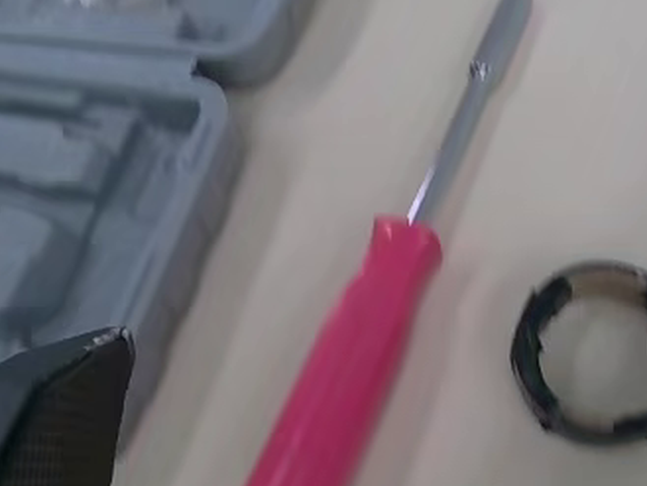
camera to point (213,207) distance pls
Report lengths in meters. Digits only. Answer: 0.22
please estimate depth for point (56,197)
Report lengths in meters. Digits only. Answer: 0.24
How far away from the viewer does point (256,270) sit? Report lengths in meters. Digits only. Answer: 0.22
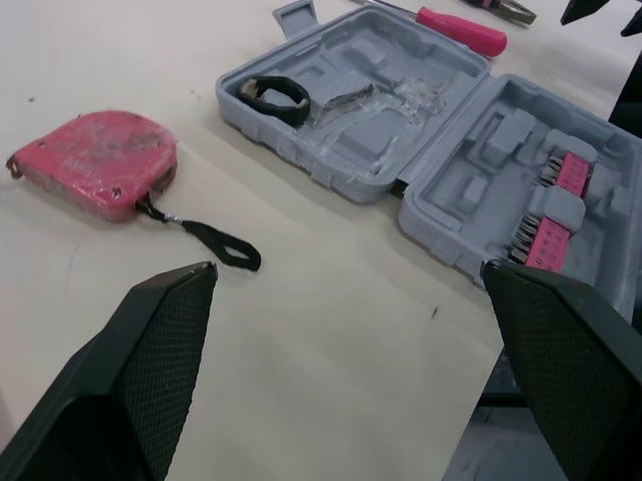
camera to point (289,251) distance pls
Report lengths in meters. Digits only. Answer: 0.19
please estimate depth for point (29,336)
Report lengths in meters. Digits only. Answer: 0.14
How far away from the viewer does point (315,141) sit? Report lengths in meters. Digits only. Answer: 0.23
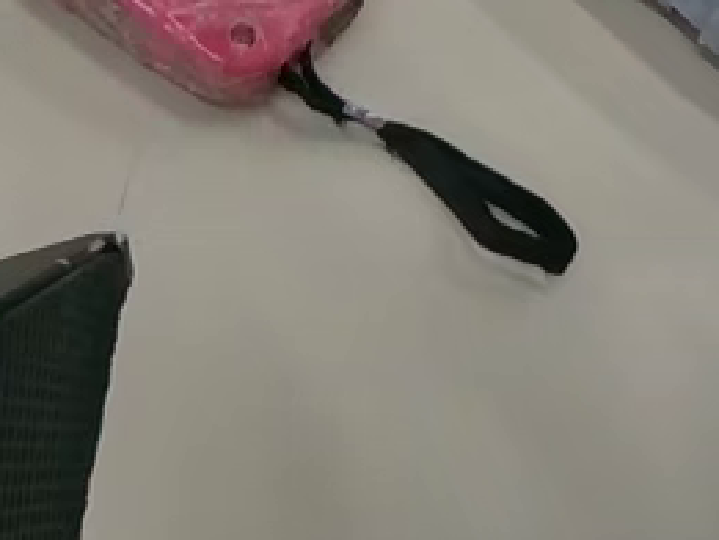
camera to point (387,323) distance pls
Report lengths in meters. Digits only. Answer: 0.18
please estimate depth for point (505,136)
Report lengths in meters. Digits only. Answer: 0.21
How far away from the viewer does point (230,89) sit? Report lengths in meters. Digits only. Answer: 0.19
